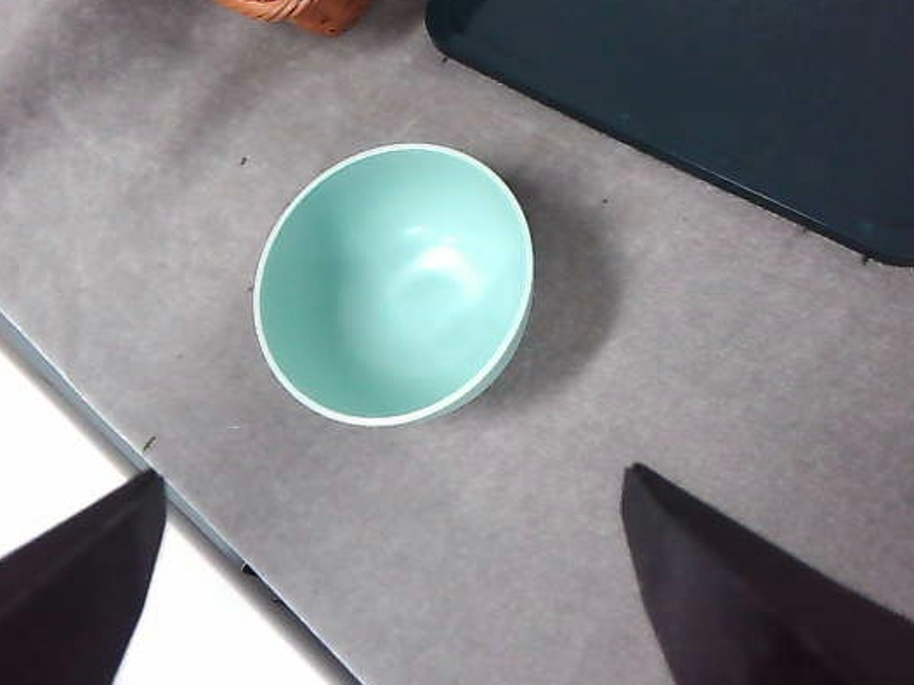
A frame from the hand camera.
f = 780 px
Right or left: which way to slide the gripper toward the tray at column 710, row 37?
Right
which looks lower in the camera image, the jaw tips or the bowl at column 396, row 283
The jaw tips
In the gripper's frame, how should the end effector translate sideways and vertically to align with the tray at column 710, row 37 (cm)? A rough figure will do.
Right by 14 cm, up by 6 cm
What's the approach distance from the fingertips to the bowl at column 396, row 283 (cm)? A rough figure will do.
About 24 cm
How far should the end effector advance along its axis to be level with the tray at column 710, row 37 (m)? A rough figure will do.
About 0.27 m
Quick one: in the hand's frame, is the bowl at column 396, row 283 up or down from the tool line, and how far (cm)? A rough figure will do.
Down by 5 cm
